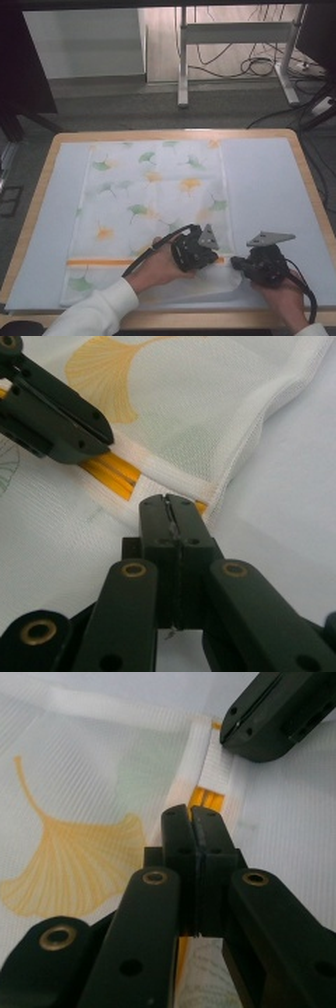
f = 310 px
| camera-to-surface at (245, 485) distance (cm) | 11.7 |
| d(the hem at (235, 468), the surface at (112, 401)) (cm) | 6.4 |
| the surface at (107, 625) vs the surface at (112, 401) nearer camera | surface at (107, 625) |
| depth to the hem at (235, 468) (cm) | 11.8 |
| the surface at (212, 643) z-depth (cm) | 6.7 |
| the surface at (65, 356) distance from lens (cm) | 15.3 |
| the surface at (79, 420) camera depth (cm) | 10.4 |
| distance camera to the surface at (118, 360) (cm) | 14.6 |
